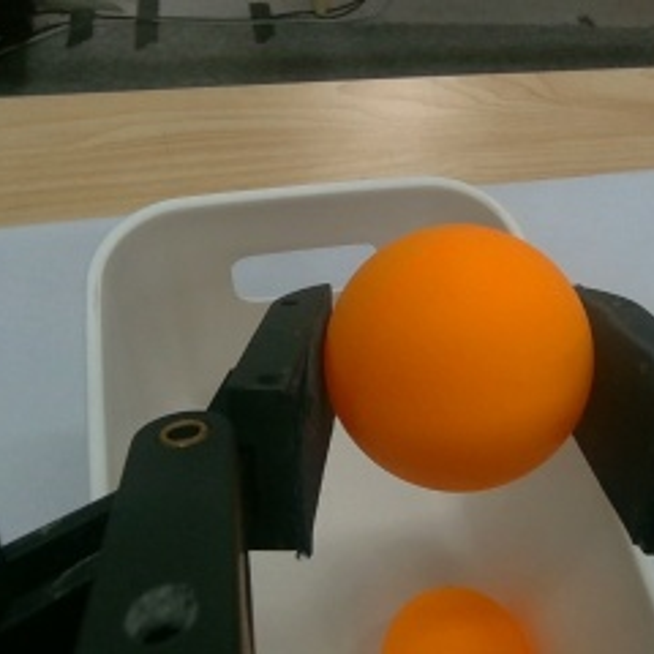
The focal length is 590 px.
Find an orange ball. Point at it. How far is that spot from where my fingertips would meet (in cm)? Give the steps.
Where the fingertips would meet: pixel (443, 360), depth ≈ 11.2 cm
Orange ball: pixel (459, 347), depth ≈ 8.2 cm
Ahead = object depth - fingertip depth = 8.2 - 11.2 = -3.0 cm
Right of the fingertips ≈ -0.1 cm
Down from the fingertips ≈ -0.4 cm
Straight-line distance = √(ahead² + right² + down²) = √((-3.0)² + (-0.1)² + (-0.4)²) = 3.0 cm
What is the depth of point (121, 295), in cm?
13.5
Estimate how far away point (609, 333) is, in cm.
9.0
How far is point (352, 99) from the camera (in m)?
0.331
